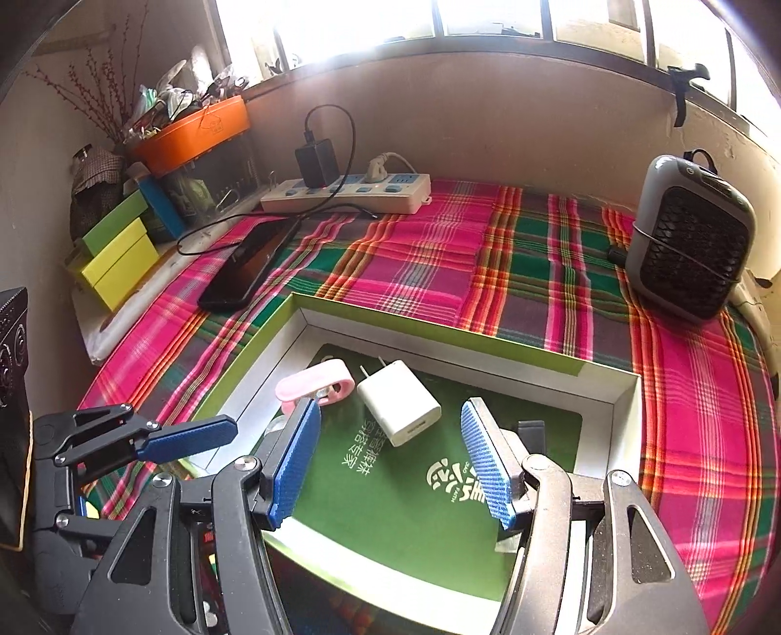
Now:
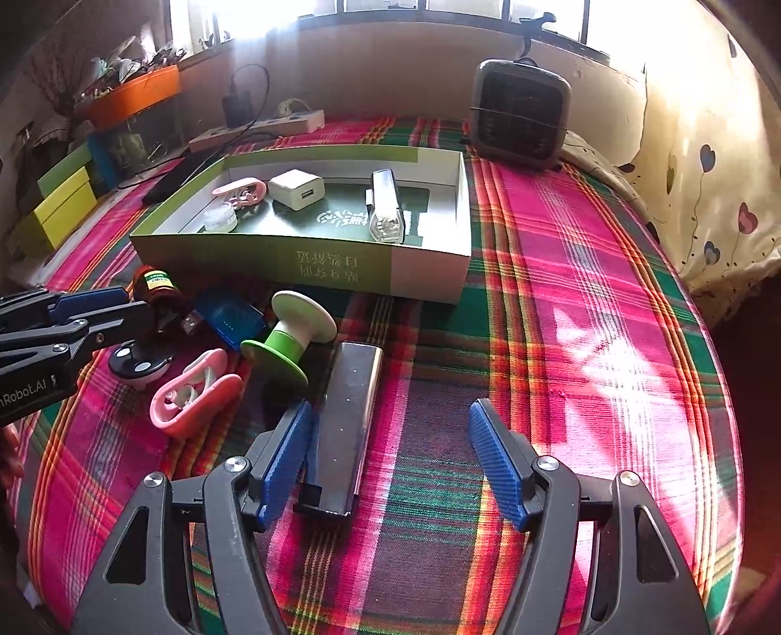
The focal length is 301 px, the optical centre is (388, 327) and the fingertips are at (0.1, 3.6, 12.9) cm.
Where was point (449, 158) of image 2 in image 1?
[619, 373]
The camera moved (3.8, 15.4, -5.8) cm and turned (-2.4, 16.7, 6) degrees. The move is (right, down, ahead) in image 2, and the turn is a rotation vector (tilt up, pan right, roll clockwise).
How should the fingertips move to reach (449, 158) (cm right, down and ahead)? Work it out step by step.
Same point in image 1: (619, 373)
Lens distortion: too large to triangulate
Depth ~ 22.2 cm
Right of the camera ~ 5.1 cm
Down from the camera ~ -14.3 cm
Offset = (right, down, depth) - fingertips = (5.1, -14.3, 22.2) - (0.1, 3.6, 12.9) = (5.0, -17.9, 9.3) cm
Would the fingertips close on that exact spot? no
